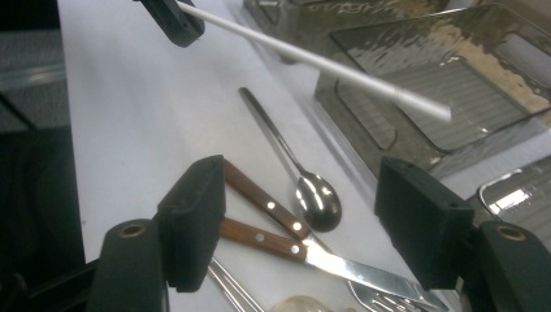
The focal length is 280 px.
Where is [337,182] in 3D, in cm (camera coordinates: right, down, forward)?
(5.7, 2.5, 26.2)

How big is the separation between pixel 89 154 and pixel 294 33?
24.1 centimetres

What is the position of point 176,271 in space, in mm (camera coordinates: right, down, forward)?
(-25, 29, 70)

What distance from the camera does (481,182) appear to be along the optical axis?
0.281m

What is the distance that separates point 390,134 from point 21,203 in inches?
13.88

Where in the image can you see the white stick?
[325, 66]

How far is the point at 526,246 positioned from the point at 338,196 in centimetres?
19.4

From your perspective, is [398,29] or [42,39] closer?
[398,29]

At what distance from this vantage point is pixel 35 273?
246 mm

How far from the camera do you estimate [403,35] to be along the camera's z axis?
1.042 feet

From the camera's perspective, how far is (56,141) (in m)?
0.339

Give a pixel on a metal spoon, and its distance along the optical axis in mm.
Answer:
(319,200), 236 mm

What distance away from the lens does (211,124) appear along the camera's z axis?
0.283 m

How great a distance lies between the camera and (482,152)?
257mm

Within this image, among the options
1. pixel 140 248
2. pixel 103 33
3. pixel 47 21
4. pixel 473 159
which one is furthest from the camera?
pixel 47 21

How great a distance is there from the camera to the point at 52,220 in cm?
27.5

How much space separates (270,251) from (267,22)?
28.3 centimetres

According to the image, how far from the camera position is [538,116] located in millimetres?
241

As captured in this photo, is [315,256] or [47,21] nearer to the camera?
[315,256]
